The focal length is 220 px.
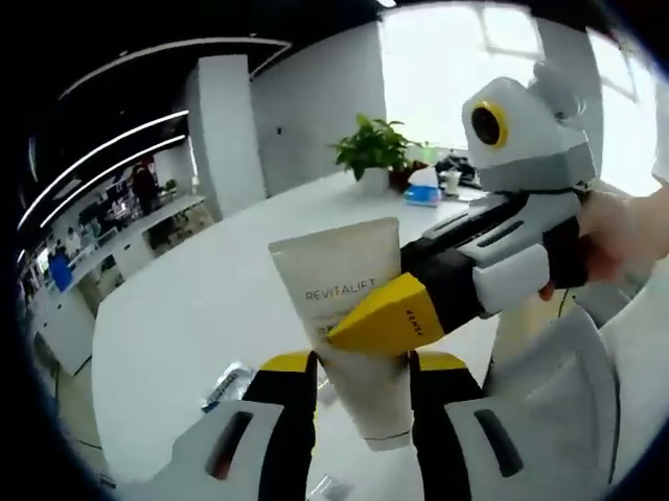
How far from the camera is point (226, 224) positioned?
89.4cm

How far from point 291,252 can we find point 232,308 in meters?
0.427

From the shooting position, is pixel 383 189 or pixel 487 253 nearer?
pixel 487 253

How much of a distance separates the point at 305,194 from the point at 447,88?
5.746 ft

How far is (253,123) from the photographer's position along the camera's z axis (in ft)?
7.310

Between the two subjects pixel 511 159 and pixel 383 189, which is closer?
pixel 511 159

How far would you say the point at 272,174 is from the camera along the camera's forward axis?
3184 mm

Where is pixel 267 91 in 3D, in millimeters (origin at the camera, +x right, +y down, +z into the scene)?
(-1349, -2497, 2424)

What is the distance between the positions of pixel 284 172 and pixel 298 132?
70.3 cm

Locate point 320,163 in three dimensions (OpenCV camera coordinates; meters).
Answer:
(-0.478, -1.236, 2.704)

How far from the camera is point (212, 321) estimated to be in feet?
1.246

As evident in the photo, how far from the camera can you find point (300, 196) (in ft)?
3.638

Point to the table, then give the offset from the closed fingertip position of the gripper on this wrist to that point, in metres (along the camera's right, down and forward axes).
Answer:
(199, 303), offset (-0.383, 0.062, 0.307)

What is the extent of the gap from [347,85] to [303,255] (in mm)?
2699

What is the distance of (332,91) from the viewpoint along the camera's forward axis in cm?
206.2

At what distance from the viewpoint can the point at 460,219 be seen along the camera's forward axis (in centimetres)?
13.5

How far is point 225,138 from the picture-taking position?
199.3cm

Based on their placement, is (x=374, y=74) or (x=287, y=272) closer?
(x=287, y=272)
